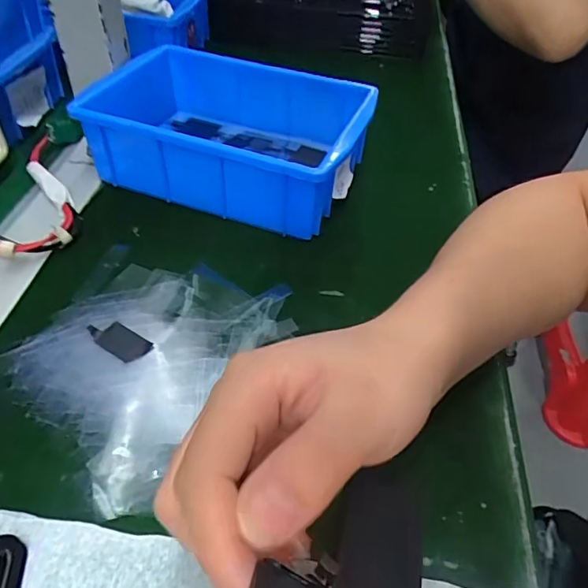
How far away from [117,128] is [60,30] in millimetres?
103

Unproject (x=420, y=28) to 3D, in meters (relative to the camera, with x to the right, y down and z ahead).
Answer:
(0.142, -0.298, 0.569)

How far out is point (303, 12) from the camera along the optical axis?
0.554 meters

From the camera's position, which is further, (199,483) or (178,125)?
(178,125)

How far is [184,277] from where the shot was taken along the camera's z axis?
0.330 metres

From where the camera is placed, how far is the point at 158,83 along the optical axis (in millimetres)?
431

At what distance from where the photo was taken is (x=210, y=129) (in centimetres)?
43.5

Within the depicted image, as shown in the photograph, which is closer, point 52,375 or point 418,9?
point 52,375

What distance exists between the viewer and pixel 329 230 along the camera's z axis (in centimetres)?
37.3

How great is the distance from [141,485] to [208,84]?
33.2 centimetres

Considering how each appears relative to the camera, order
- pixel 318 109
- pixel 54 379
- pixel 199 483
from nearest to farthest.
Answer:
1. pixel 199 483
2. pixel 54 379
3. pixel 318 109

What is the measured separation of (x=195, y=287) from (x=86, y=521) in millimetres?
146

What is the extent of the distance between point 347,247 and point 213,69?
19.4 cm

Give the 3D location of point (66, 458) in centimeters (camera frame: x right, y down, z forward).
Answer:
(-11.1, 8.1, 24.8)

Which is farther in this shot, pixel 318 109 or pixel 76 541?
pixel 318 109

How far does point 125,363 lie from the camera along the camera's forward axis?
28.3 centimetres

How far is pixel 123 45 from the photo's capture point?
40.3cm

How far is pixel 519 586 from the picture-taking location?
21.6 centimetres

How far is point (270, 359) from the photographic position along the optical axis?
0.543ft

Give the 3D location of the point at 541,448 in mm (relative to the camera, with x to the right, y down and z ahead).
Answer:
(518, 325, 1060)

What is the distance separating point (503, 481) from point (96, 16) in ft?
1.311

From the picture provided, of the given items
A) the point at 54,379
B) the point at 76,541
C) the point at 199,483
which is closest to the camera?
the point at 199,483
